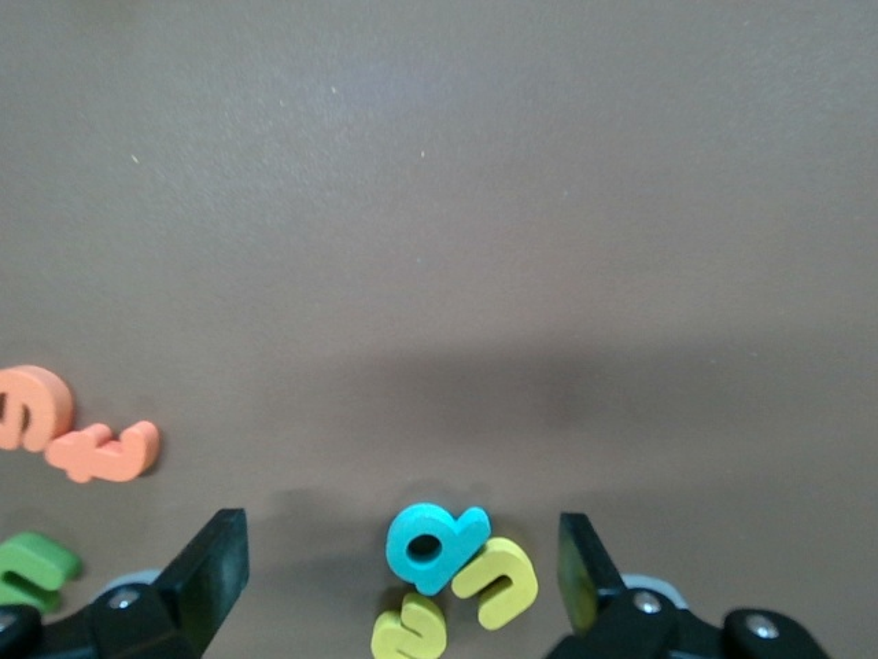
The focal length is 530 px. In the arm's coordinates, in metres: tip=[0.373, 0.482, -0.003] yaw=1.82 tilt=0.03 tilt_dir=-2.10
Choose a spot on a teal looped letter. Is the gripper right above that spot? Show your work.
Teal looped letter: at (435, 545)
Where the gripper would land: (407, 525)
Error right in the image ≈ 0.009 m
Error up in the image ≈ -0.009 m
Image right, in the arm's axes = (cos(yaw), sin(yaw)) = (cos(1.82), sin(1.82)) = (-0.247, 0.969)
Image up, in the arm's axes = (-sin(yaw), cos(yaw)) = (-0.969, -0.247)
Move = error right * image right + error up * image up = 0.009 * (-0.247, 0.969) + (-0.009) * (-0.969, -0.247) = (0.006, 0.011) m
New position = tip + move = (0.373, 0.482) + (0.006, 0.011) = (0.379, 0.493) m
Distance to move = sqrt(0.006^2 + 0.011^2) = 0.013 m
Lined up (within 0.02 m)? 0.013 < 0.02, so yes
